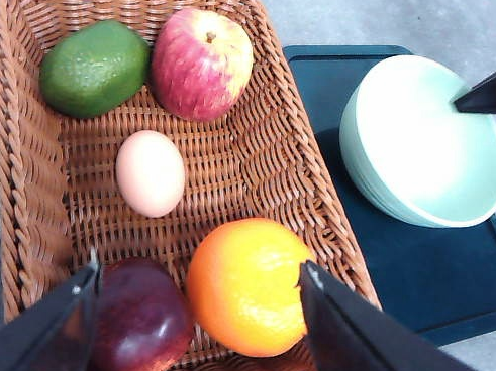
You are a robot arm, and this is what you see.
* **Euclidean distance the pale egg at x=150, y=173 to the brown woven wicker basket at x=31, y=177:** 68 millimeters
* **width of the pale egg in scene:** 43 millimeters
* **depth at the pale egg:** 282 millimeters
